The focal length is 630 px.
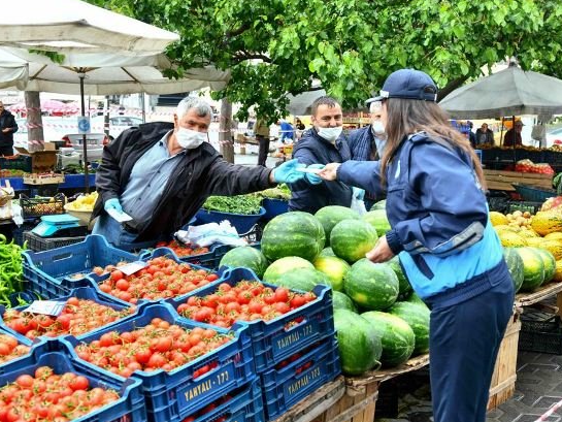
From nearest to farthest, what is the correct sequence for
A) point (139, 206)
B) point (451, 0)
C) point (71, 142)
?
point (139, 206) < point (451, 0) < point (71, 142)

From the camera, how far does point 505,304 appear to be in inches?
117

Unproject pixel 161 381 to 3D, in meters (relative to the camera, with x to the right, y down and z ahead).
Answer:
(-0.49, 0.69, 2.56)

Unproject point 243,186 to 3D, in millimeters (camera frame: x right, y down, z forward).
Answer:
(-274, -183, 4631)

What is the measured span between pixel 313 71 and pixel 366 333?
16.2ft

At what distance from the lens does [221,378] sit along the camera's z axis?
283cm

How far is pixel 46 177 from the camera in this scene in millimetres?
10625

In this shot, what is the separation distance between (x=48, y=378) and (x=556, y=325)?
5.43 m

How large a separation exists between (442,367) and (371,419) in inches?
44.6

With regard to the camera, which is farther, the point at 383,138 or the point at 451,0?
the point at 451,0

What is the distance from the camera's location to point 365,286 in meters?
4.10

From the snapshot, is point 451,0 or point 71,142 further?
point 71,142

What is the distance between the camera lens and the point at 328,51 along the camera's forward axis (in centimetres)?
755

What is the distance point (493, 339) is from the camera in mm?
2949

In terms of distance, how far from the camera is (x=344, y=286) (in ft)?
14.0

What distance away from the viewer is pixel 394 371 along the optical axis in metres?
3.83

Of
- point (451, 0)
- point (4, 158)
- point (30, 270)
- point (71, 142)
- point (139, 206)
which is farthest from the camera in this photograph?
point (71, 142)

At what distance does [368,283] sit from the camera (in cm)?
410

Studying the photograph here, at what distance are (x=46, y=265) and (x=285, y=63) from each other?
5.79 metres

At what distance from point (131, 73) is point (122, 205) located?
25.0 feet

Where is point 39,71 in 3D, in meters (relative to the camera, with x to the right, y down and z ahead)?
(-4.46, -2.57, 11.67)

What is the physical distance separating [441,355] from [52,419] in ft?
5.69
